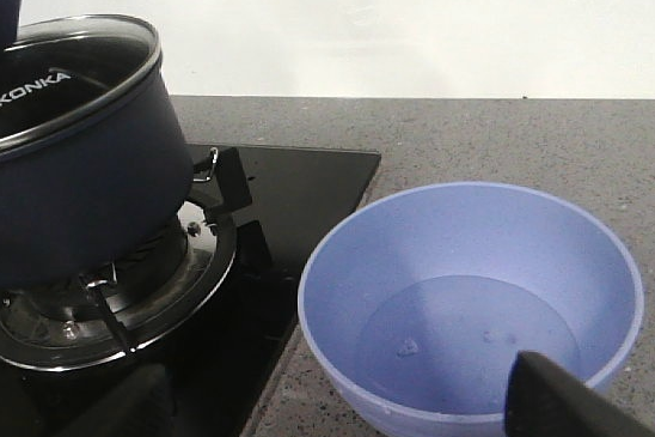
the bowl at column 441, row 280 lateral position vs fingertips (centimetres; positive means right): 6.0
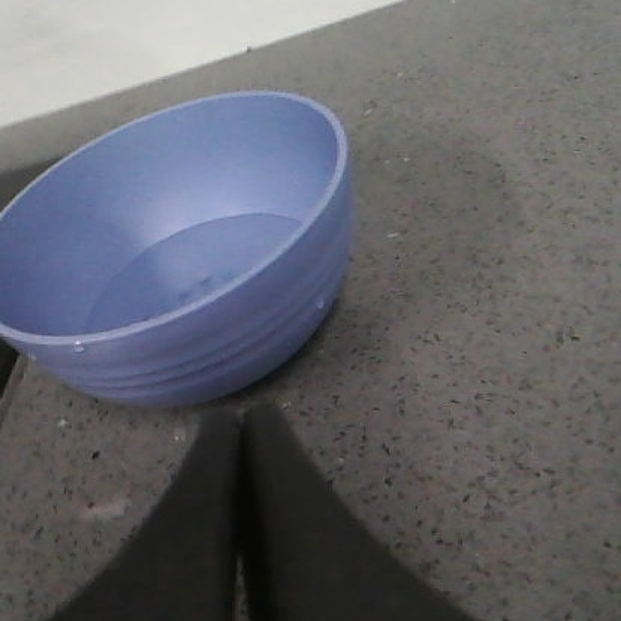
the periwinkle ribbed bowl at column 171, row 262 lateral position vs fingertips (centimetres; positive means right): -3.2
